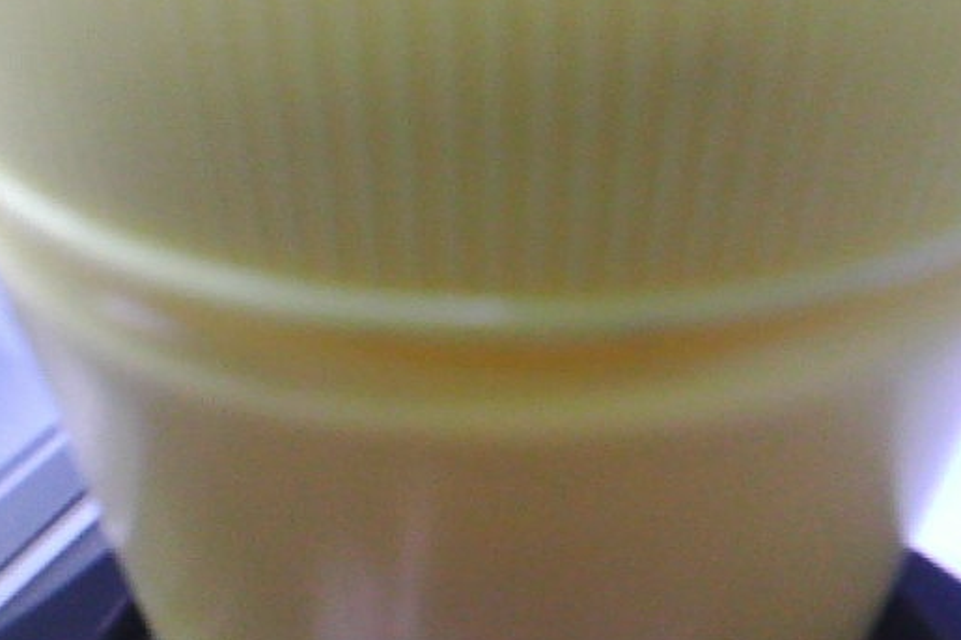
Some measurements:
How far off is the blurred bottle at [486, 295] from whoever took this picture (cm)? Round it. 12 centimeters
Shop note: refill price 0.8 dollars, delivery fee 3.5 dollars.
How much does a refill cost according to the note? A refill costs 0.8 dollars.
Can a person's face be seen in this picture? No, there isn't one.
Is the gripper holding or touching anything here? I can't tell for sure, though there are dark shapes in the lower corners beside the object that fills the view.
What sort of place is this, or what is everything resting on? It's hard to tell, because a close-up object hides nearly everything except some pale, bright background at the sides.
